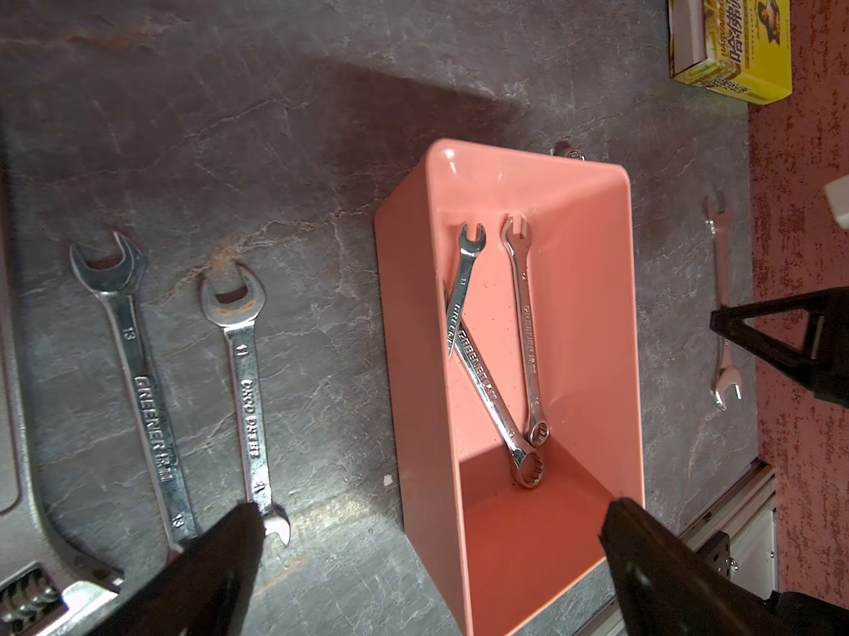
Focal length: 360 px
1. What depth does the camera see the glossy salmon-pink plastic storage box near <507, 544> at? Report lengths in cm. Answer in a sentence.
In this image, the depth of the glossy salmon-pink plastic storage box is roughly 24.6 centimetres.
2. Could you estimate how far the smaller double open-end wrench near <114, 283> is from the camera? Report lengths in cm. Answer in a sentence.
The image puts the smaller double open-end wrench near <114, 283> at a depth of 16.2 centimetres.
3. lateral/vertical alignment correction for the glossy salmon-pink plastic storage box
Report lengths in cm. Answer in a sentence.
To point right at the glossy salmon-pink plastic storage box, I need to shift 5.0 centimetres to the right and 15.5 centimetres down.
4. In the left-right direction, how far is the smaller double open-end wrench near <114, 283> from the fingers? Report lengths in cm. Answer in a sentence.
The lateral shift required before the jaws line up with the smaller double open-end wrench near <114, 283> is 14.5 centimetres to the left.
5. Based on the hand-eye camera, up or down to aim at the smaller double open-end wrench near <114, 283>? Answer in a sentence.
To point straight at the smaller double open-end wrench near <114, 283>, the robot's hand shifts in its camera picture up.
